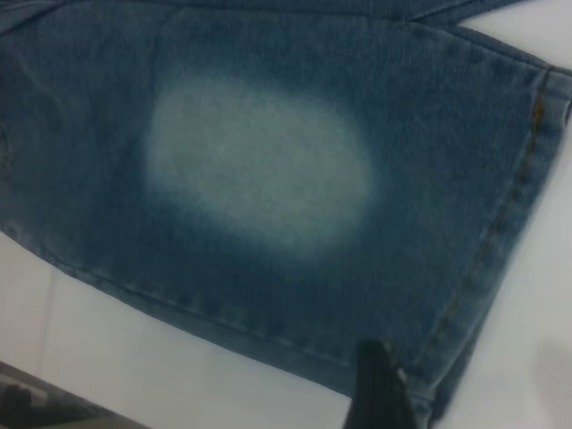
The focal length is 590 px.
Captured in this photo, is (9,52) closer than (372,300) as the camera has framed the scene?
No

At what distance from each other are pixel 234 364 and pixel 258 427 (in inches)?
1.50

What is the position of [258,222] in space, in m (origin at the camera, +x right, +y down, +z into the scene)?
(-0.017, 0.005, 0.358)

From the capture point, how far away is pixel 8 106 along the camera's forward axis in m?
0.481

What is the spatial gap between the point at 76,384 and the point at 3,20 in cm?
30.4

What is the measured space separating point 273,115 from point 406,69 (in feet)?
0.279

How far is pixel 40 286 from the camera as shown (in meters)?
0.440

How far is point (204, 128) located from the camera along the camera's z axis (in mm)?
387

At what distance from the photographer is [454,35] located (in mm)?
318

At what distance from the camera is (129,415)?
0.381 metres

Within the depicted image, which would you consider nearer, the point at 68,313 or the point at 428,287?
the point at 428,287

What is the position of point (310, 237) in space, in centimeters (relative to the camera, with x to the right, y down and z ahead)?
(1.4, 1.3, 34.0)

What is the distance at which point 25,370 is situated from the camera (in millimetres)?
433

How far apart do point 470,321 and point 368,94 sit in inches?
5.36

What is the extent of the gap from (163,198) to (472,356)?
21.9cm

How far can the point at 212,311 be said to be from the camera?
0.362 meters

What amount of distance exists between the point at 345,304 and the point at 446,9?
0.170 meters

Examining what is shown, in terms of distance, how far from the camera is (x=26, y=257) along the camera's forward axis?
45.1 cm

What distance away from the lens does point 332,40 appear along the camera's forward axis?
351 mm

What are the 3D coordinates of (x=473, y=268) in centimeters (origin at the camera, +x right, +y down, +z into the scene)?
(9.4, 2.7, 29.5)

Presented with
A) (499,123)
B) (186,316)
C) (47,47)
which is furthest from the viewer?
(47,47)

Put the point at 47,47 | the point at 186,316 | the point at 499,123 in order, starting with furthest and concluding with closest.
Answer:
the point at 47,47 > the point at 186,316 > the point at 499,123

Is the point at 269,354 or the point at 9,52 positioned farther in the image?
the point at 9,52
